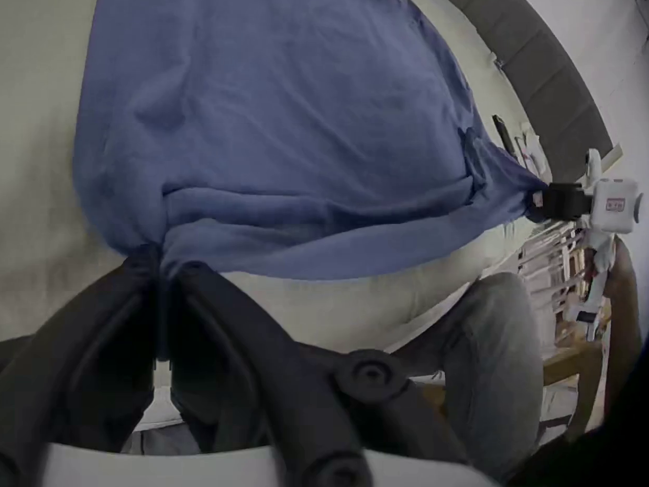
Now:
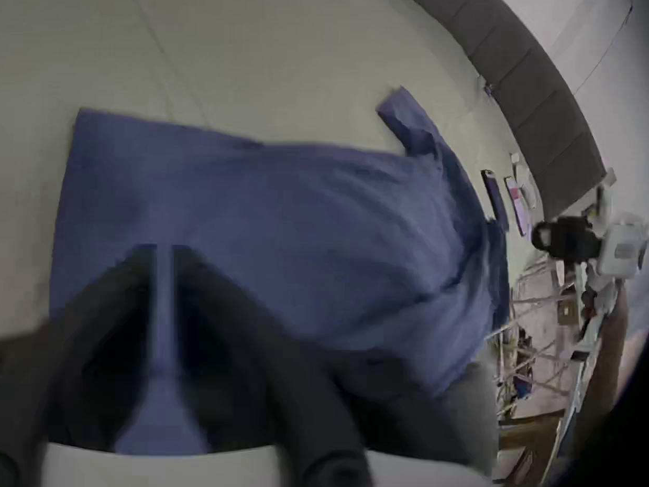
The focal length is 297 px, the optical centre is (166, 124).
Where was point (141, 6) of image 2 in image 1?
out of view
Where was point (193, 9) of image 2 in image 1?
out of view
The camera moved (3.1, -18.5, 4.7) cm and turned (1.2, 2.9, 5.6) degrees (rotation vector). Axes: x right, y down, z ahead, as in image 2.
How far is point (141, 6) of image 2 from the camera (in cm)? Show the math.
Match in image 1: out of view, so can't triangulate
Depth by eye ~ 39.3 cm
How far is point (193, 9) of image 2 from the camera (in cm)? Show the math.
Match in image 1: out of view, so can't triangulate
Depth by eye ~ 41.6 cm
